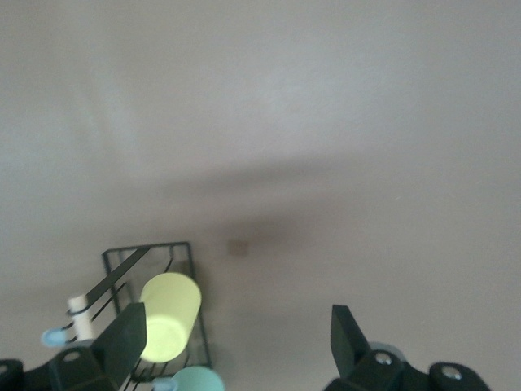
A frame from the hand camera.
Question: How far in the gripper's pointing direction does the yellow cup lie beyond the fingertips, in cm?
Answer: 19.0 cm.

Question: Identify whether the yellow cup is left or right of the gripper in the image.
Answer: Left.

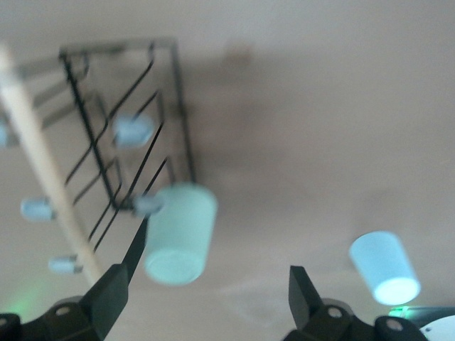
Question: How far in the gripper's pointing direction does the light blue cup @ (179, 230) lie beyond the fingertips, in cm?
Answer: 10.4 cm.

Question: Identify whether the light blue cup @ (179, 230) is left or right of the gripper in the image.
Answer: Left.

